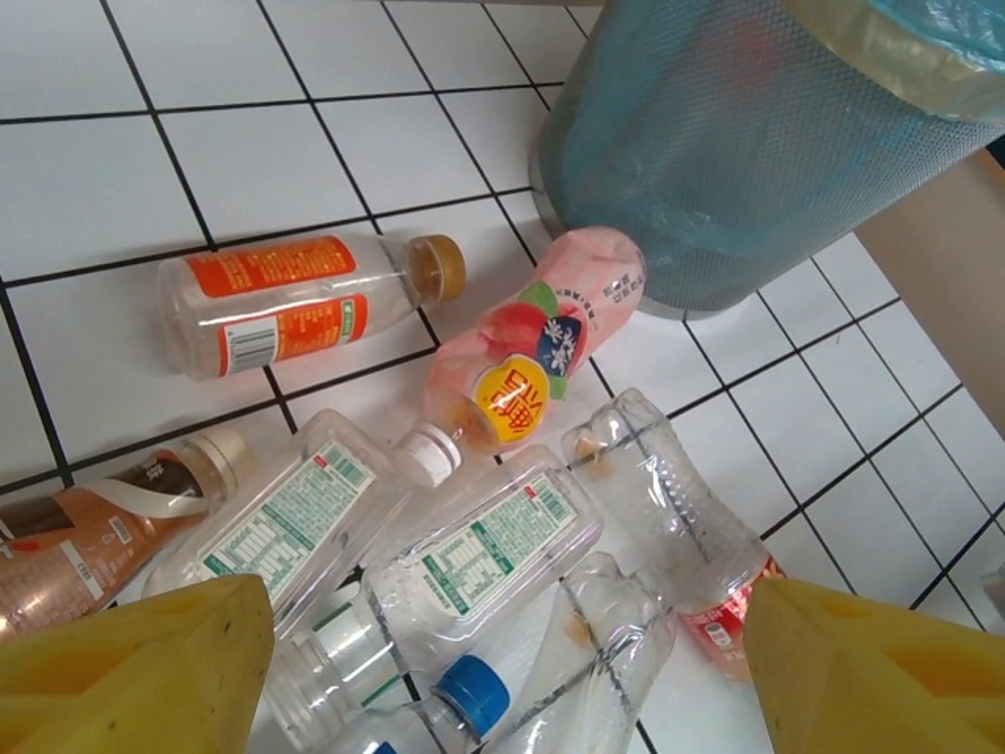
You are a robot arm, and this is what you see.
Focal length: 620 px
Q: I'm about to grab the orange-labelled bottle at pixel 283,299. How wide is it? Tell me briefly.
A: Around 2.2 inches, I'd say.
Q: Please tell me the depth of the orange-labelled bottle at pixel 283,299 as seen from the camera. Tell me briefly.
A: Estimated at 11.4 inches.
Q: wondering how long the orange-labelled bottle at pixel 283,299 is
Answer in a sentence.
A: I make the orange-labelled bottle at pixel 283,299 about 6.3 inches.
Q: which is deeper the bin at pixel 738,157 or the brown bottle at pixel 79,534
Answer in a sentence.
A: The bin is farther.
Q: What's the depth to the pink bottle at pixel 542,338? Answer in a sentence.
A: It's about 13.0 inches away.
